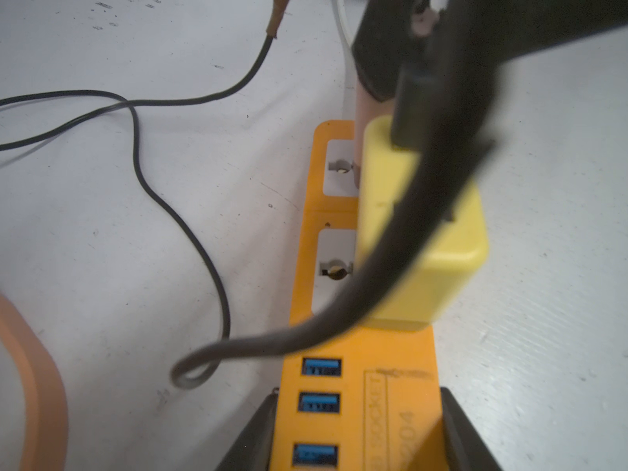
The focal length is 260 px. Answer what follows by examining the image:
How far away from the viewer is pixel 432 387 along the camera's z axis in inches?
3.29

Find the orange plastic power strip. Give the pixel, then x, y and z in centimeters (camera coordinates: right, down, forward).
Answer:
[391,354], at (2.6, 3.8, 8.8)

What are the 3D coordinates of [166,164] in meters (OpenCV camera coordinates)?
(-0.099, -0.044, 0.179)

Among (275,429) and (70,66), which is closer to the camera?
(275,429)

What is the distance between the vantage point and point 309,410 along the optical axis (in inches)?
3.26

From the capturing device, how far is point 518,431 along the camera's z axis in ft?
0.350

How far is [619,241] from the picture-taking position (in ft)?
0.477

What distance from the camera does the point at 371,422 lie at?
0.081m

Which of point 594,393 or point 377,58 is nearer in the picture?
point 377,58

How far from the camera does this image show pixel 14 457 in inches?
4.27

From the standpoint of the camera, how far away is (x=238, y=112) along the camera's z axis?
0.658 ft

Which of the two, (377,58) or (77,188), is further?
(77,188)

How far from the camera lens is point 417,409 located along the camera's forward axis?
81 millimetres

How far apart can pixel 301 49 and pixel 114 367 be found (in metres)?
0.257

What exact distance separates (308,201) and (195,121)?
0.417ft

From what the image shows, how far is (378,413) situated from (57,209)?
0.678ft

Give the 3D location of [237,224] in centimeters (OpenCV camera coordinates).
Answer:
(-4.5, -0.6, 15.6)

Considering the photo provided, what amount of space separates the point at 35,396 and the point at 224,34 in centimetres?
28.4
